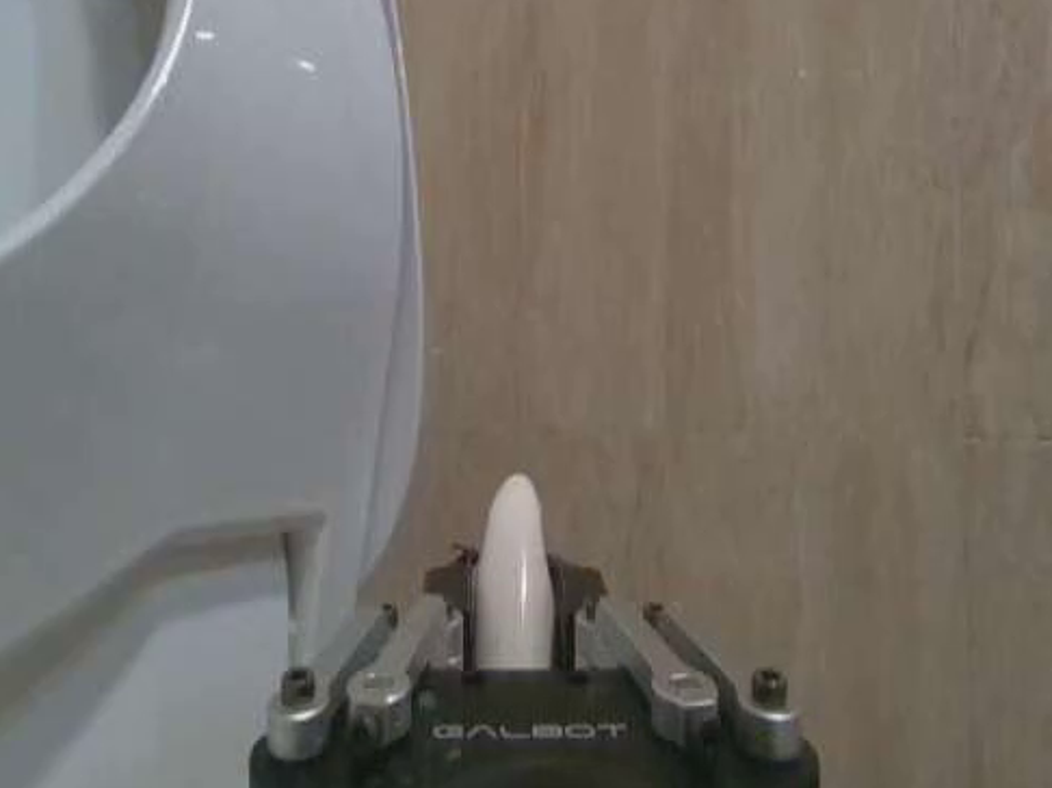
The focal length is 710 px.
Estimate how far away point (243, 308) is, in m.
0.201
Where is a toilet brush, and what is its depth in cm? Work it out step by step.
Pixel: (516, 566)
Edge pixels: (477, 572), (548, 572)
Span in pixels = 548 - 477 = 71 px
True span: about 1.9 cm
Depth = focal length * true span / span in pixels = 710 * 1.9 / 71 = 19.0 cm
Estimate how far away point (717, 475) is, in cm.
46.8
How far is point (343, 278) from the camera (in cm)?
23.2
